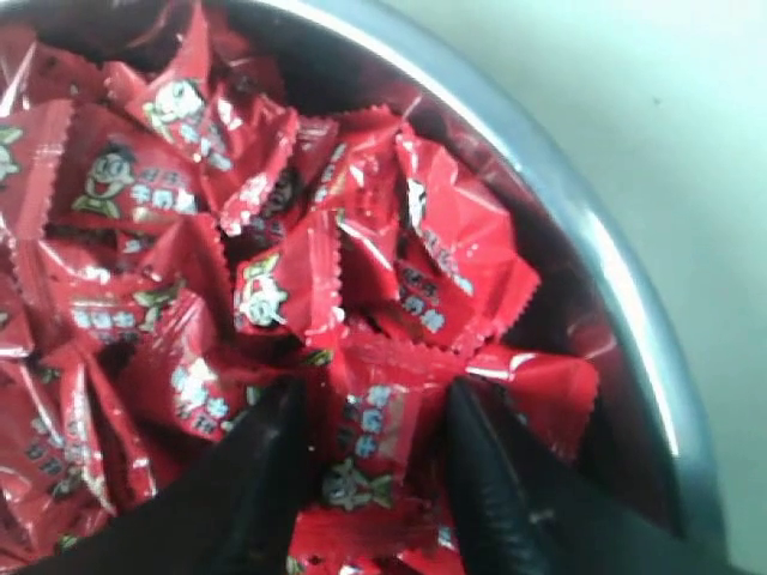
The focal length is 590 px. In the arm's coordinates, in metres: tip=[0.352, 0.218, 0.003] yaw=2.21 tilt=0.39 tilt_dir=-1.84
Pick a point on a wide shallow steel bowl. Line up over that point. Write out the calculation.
Wide shallow steel bowl: pixel (350, 54)
Spot straight below the gripper: (378, 419)
Offset right in the image ≈ -0.006 m
Offset up in the image ≈ 0.071 m
Image right, in the arm's axes = (cos(yaw), sin(yaw)) = (cos(2.21), sin(2.21)) = (-0.597, 0.803)
Image up, in the arm's axes = (-sin(yaw), cos(yaw)) = (-0.803, -0.597)
Move = offset right · image right + offset up · image up = -0.006 · (-0.597, 0.803) + 0.071 · (-0.803, -0.597) = (-0.053, -0.047) m
Goal = tip + move = (0.352, 0.218) + (-0.053, -0.047) = (0.299, 0.171) m
Distance to move = √((-0.053)² + (-0.047)²) = 0.071 m
Lined up before the move (within 0.02 m)? 0.071 ≥ 0.02, so no
